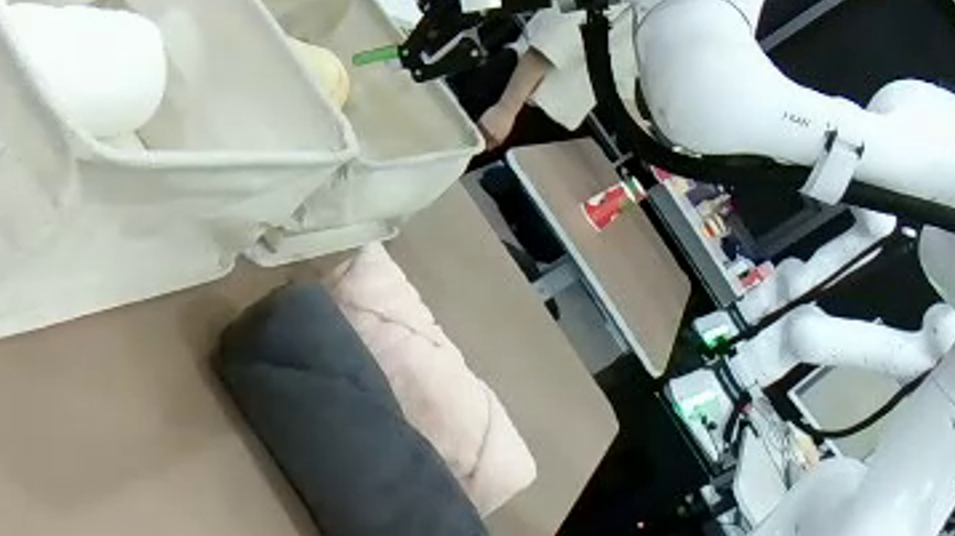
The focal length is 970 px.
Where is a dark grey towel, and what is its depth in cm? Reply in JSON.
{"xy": [396, 513], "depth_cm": 55.2}
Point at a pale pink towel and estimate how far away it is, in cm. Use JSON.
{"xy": [449, 404], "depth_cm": 69.2}
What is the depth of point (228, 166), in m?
0.459
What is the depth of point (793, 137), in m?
0.661
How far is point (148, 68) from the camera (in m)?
0.563
